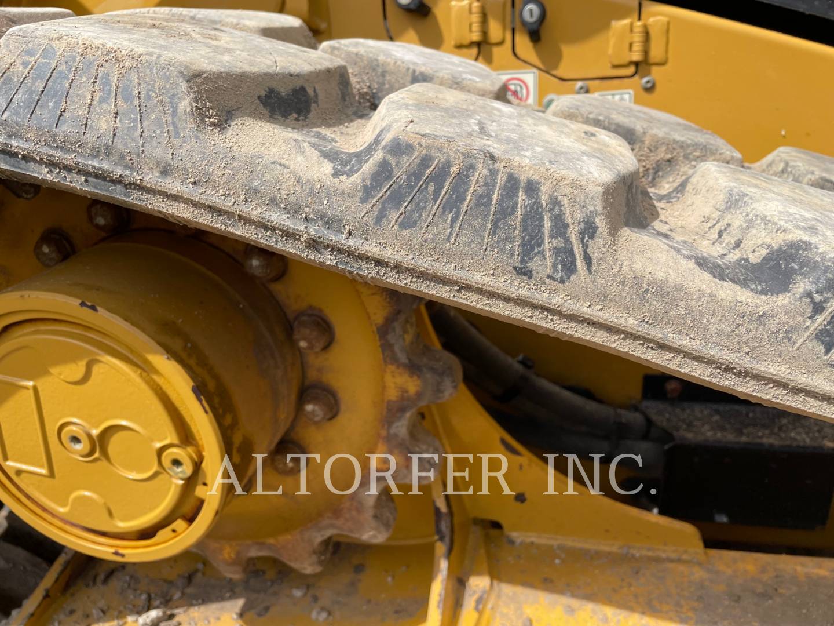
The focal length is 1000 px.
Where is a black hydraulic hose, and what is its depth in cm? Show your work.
Position in the image: (530, 385)
Edge pixels: (432, 323), (642, 438)
Size in pixels = sqrt((642 - 432)**2 + (438 - 323)**2) = 239 px
True size ~ 23.0 cm
Distance from the camera = focal length * true size / size in pixels = 1000 * 23.0 / 239 = 96.2 cm
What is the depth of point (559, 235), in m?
0.576
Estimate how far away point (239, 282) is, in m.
0.710
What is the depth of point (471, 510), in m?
0.851
